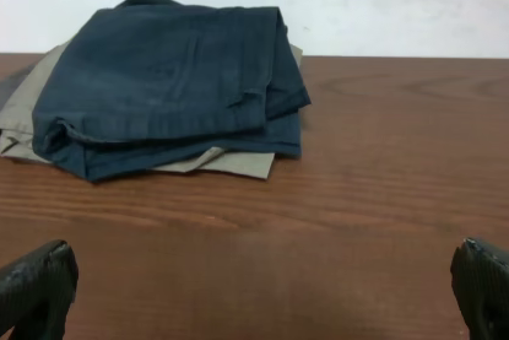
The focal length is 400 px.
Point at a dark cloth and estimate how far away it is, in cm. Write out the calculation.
Position in the image: (174, 82)
Edge pixels: (40, 96), (296, 65)
Span in the image = √((296 - 40)² + (96 - 65)²) = 258 px
Physical span ≈ 25.6 cm
Distance from the camera = focal length × physical span / span in the image = 400 × 25.6 / 258 = 39.7 cm
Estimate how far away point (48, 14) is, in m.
0.610
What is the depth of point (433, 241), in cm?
31.1
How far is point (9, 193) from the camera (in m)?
0.362
